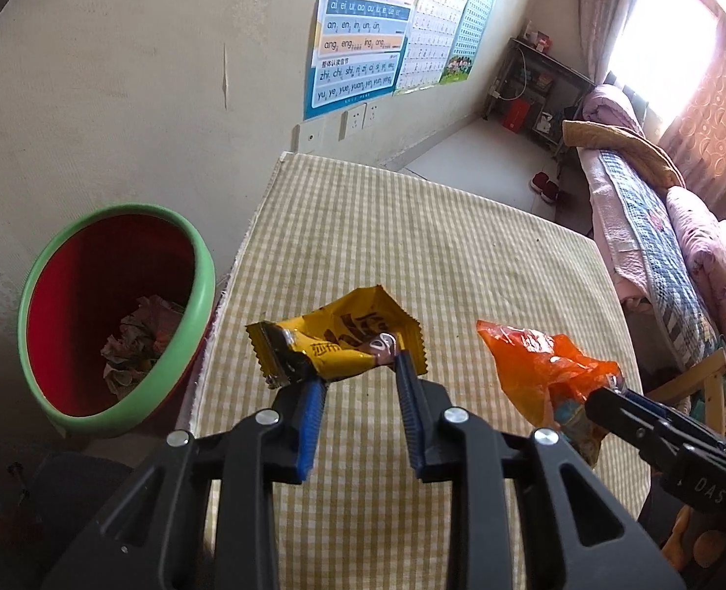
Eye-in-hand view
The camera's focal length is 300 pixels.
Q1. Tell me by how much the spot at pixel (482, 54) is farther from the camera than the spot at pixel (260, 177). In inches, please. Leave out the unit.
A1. 22

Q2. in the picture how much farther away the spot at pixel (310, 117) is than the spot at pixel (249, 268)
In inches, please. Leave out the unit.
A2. 12

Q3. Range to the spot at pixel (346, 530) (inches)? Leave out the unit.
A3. 7

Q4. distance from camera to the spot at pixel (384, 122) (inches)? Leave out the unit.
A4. 34

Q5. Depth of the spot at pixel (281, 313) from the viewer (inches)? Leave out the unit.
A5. 10

